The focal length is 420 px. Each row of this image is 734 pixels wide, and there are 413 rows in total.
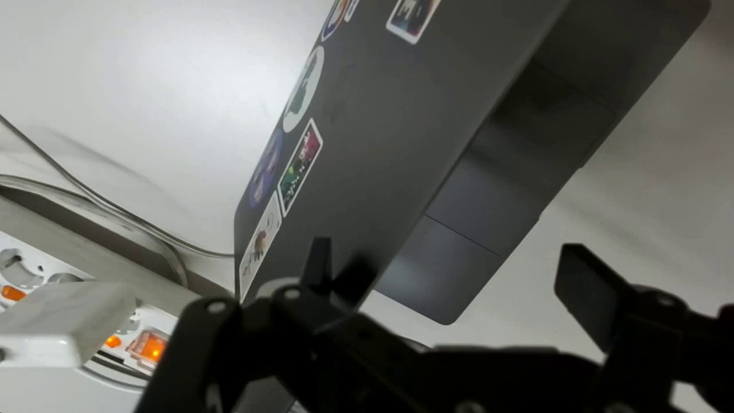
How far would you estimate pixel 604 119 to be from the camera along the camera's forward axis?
1.019ft

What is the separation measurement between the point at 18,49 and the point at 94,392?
36.4 centimetres

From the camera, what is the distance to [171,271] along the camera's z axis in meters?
0.399

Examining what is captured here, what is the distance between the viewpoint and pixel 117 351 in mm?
401

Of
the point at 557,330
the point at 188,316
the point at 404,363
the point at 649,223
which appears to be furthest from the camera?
the point at 557,330

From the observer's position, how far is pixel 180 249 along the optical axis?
1.278ft

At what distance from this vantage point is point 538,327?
0.393m

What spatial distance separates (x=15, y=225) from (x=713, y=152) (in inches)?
22.00

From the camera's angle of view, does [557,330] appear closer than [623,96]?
No

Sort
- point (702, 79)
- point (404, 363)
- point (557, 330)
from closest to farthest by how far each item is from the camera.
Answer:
point (404, 363) → point (702, 79) → point (557, 330)

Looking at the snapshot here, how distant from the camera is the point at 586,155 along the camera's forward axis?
32.3cm

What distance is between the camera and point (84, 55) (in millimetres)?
326

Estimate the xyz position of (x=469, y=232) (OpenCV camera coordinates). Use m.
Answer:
(0.084, 0.020, 0.355)

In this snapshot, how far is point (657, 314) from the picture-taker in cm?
10.9

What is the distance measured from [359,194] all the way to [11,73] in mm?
348

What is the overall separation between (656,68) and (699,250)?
0.161 meters

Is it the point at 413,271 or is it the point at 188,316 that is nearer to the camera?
the point at 188,316

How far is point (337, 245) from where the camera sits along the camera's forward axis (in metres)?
0.161

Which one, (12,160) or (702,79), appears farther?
(12,160)

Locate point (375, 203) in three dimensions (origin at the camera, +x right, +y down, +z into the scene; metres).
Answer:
(0.002, -0.002, 0.147)

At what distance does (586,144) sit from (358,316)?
287 mm

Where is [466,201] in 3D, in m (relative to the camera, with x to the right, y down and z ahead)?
(0.079, -0.006, 0.344)

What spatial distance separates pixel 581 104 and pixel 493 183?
0.084 m
